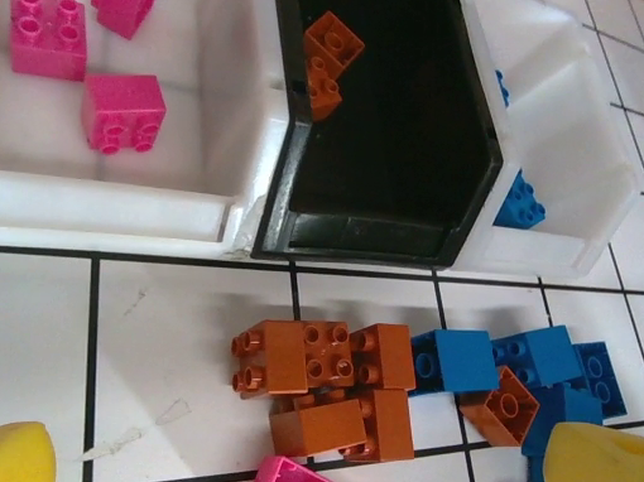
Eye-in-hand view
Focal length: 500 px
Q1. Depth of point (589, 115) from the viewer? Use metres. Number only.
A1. 0.34

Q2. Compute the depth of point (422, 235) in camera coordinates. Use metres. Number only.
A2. 0.27

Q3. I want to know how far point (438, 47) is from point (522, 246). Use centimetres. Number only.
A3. 13

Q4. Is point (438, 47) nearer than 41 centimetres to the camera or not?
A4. Yes.

